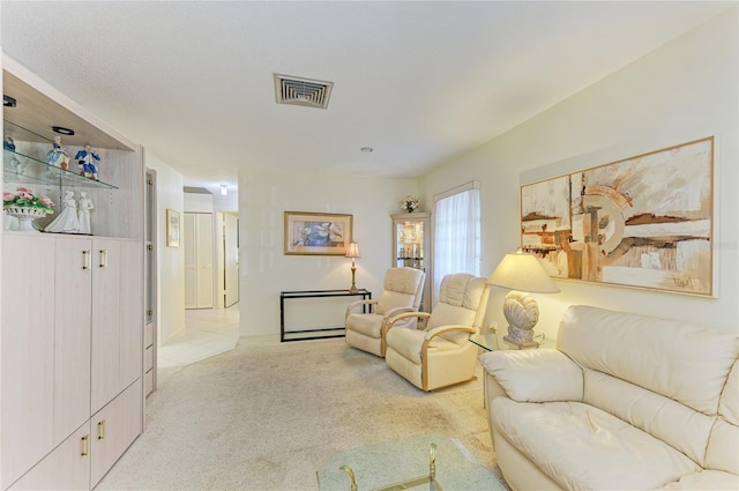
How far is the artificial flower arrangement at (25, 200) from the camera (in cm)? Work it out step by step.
Opposite edges: (3, 196), (53, 202)
True size ~ 25.8 cm
Apparent size = sqrt((53 - 3)**2 + (202 - 196)**2) = 50 px
Focal length ~ 300 px
Depth = focal length * true size / apparent size = 300 * 25.8 / 50 = 154.8 cm
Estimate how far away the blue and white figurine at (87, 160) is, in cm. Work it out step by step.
Opposite edges: (87, 144), (87, 177)
True size ~ 21.1 cm
Apparent size = 177 - 144 = 33 px
Depth = focal length * true size / apparent size = 300 * 21.1 / 33 = 191.8 cm
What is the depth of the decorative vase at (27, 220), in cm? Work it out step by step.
Opposite edges: (4, 212), (47, 213)
True size ~ 21.9 cm
Apparent size = sqrt((47 - 4)**2 + (213 - 212)**2) = 43 px
Depth = focal length * true size / apparent size = 300 * 21.9 / 43 = 152.8 cm
